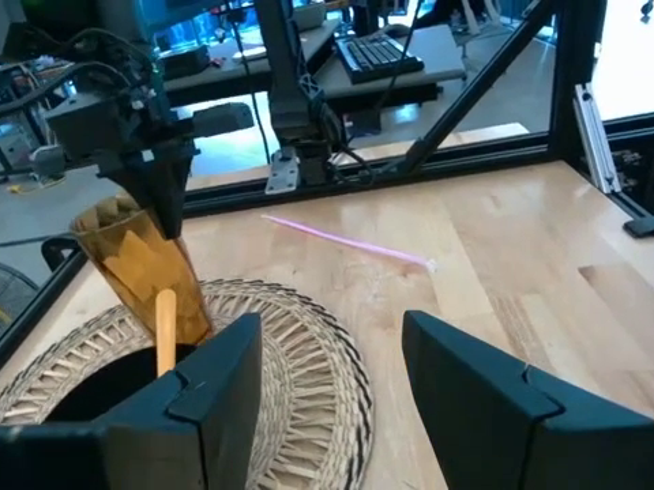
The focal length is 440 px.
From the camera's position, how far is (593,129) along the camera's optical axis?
0.613 meters

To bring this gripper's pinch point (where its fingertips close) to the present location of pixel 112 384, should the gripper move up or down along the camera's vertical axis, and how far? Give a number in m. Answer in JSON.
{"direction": "down", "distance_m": 0.095}

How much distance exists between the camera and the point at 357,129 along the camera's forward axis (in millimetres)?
1063

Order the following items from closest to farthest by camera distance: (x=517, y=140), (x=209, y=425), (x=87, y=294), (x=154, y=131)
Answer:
1. (x=209, y=425)
2. (x=154, y=131)
3. (x=87, y=294)
4. (x=517, y=140)

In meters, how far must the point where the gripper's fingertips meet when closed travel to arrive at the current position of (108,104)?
0.246

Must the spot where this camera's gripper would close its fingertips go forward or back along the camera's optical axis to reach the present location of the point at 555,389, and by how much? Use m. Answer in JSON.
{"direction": "back", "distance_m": 0.041}

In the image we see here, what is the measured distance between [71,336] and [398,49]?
0.979 meters

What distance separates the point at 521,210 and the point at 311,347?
0.335m

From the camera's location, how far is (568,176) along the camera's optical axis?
63.4 cm

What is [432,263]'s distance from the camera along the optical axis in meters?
0.510

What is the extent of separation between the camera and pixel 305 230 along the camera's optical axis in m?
0.619

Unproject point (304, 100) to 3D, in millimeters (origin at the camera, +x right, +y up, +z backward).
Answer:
(-33, 203, -618)

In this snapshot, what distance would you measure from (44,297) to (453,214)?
559mm

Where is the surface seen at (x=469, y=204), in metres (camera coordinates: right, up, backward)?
(0.188, 0.054, -0.608)

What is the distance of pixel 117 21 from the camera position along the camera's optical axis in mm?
307

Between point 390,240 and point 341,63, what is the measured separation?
79.9 cm

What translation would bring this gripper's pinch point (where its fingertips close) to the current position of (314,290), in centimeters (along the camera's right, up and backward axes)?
(-1.6, -3.1, -39.0)

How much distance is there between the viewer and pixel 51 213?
10.525 feet

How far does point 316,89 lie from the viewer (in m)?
0.645

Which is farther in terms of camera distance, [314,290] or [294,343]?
[314,290]

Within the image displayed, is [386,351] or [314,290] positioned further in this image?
[314,290]

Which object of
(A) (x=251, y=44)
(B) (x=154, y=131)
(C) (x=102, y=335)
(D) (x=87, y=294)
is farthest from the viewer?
(A) (x=251, y=44)

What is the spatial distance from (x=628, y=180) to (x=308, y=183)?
1.593 feet

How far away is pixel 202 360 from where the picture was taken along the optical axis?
77 millimetres

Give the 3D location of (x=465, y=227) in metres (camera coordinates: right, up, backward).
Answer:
(0.170, 0.021, -0.563)

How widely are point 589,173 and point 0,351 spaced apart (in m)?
0.784

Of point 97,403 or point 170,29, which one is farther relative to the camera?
point 170,29
